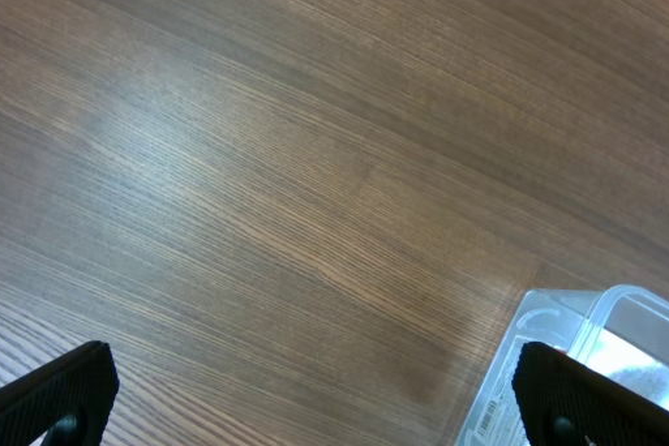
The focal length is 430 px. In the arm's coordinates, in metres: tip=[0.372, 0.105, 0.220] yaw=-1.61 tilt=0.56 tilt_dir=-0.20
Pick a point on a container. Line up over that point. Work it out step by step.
Container: at (621, 330)
Spot straight below the gripper: (285, 286)
Error right in the image ~ 0.285 m
Error up in the image ~ -0.036 m
Image right, in the arm's axes = (cos(yaw), sin(yaw)) = (cos(-1.61), sin(-1.61)) = (-0.039, -0.999)
Image up, in the arm's axes = (-sin(yaw), cos(yaw)) = (0.999, -0.039)
Move = error right * image right + error up * image up = 0.285 * (-0.039, -0.999) + (-0.036) * (0.999, -0.039) = (-0.047, -0.283) m
Target = tip + move = (0.372, 0.105) + (-0.047, -0.283) = (0.325, -0.178) m
Distance to move = sqrt((-0.047)**2 + (-0.283)**2) = 0.287 m
Lined up to begin with (within 0.02 m)? 0.287 >= 0.02, so no
